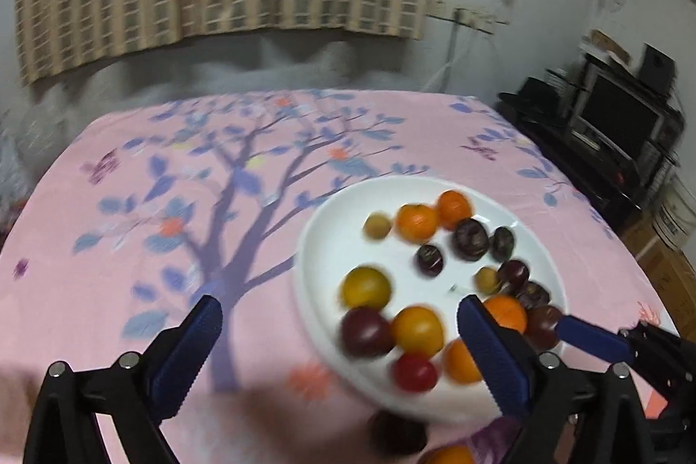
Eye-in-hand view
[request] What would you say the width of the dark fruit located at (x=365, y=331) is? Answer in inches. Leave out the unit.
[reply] 1.3
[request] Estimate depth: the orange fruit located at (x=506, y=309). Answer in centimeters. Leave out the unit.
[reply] 19.1
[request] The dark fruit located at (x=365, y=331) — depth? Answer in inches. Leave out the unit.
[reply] 6.8
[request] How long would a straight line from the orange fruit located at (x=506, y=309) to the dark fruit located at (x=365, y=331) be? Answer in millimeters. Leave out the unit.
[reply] 113
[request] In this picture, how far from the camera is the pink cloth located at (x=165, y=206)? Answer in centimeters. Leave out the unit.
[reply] 28.7
